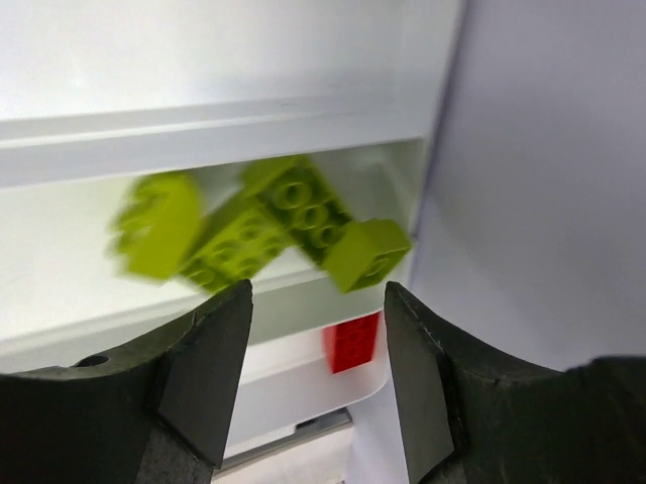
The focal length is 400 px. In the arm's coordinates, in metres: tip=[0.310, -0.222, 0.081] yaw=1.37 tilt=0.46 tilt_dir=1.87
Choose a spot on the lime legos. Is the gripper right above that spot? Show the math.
Lime legos: at (242, 237)
Spot straight below the gripper: (282, 227)
Gap right in the picture ≈ -0.018 m
Gap up in the picture ≈ -0.002 m
Picture right, in the arm's axes = (cos(yaw), sin(yaw)) = (cos(1.37), sin(1.37)) = (0.199, 0.980)
Picture up, in the arm's axes = (-sin(yaw), cos(yaw)) = (-0.980, 0.199)
Move = gap right × picture right + gap up × picture up = -0.018 × (0.199, 0.980) + (-0.002) × (-0.980, 0.199) = (-0.002, -0.018) m
Goal = tip + move = (0.310, -0.222) + (-0.002, -0.018) = (0.308, -0.240) m
Length of the move = √((-0.002)² + (-0.018)²) = 0.018 m
Lined up (within 0.02 m)? 0.018 < 0.02, so yes
